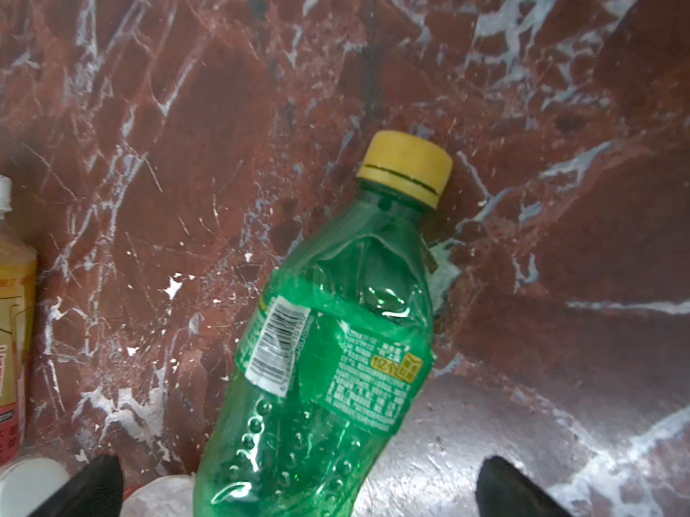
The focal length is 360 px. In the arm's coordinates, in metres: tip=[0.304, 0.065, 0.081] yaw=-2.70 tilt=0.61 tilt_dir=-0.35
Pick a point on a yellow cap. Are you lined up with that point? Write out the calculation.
Yellow cap: at (405, 162)
Spot straight below the gripper: (338, 411)
Gap right in the picture: about 0.021 m
Gap up in the picture: about 0.081 m
Picture right, in the arm's axes = (cos(yaw), sin(yaw)) = (cos(-2.70), sin(-2.70)) = (-0.904, -0.427)
Picture up, in the arm's axes = (-sin(yaw), cos(yaw)) = (0.427, -0.904)
Move = gap right * picture right + gap up * picture up = 0.021 * (-0.904, -0.427) + 0.081 * (0.427, -0.904) = (0.016, -0.082) m
Goal = tip + move = (0.304, 0.065) + (0.016, -0.082) = (0.320, -0.017) m
Length of the move = sqrt(0.016^2 + (-0.082)^2) = 0.084 m
Lined up (within 0.02 m)? 0.084 >= 0.02, so no
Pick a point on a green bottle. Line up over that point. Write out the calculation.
Green bottle: at (333, 355)
Spot straight below the gripper: (338, 411)
Gap right in the picture: about -0.004 m
Gap up in the picture: about 0.017 m
Picture right, in the arm's axes = (cos(yaw), sin(yaw)) = (cos(-2.70), sin(-2.70)) = (-0.904, -0.427)
Picture up, in the arm's axes = (-sin(yaw), cos(yaw)) = (0.427, -0.904)
Move = gap right * picture right + gap up * picture up = -0.004 * (-0.904, -0.427) + 0.017 * (0.427, -0.904) = (0.011, -0.014) m
Goal = tip + move = (0.304, 0.065) + (0.011, -0.014) = (0.315, 0.051) m
Length of the move = sqrt(0.011^2 + (-0.014)^2) = 0.018 m
Already lined up (within 0.02 m)? 0.018 < 0.02, so yes
